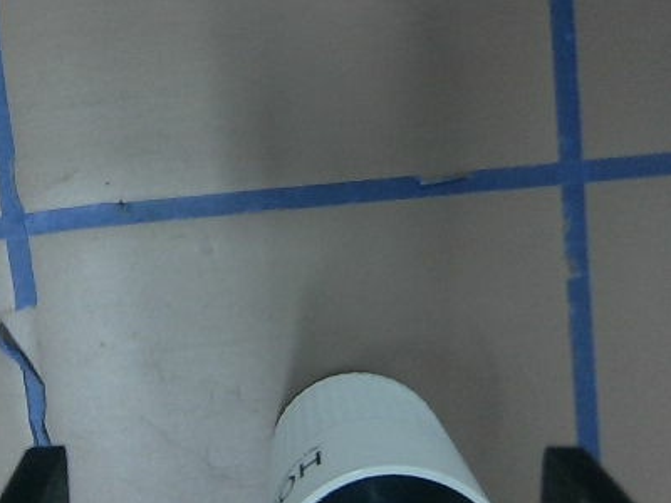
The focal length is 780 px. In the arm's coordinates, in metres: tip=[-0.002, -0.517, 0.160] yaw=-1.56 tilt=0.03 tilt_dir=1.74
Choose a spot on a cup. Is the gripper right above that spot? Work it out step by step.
Cup: at (356, 443)
Where the gripper would land: (282, 281)
Offset right in the picture ≈ 0.023 m
Offset up in the picture ≈ -0.039 m
Picture right, in the arm's axes = (cos(yaw), sin(yaw)) = (cos(-1.56), sin(-1.56)) = (0.011, -1.000)
Picture up, in the arm's axes = (-sin(yaw), cos(yaw)) = (1.000, 0.011)
Move = offset right * picture right + offset up * picture up = 0.023 * (0.011, -1.000) + (-0.039) * (1.000, 0.011) = (-0.039, -0.023) m
Goal = tip + move = (-0.002, -0.517) + (-0.039, -0.023) = (-0.041, -0.540) m
Distance to move = sqrt((-0.039)^2 + (-0.023)^2) = 0.045 m
Lined up (within 0.02 m)? 0.045 >= 0.02, so no
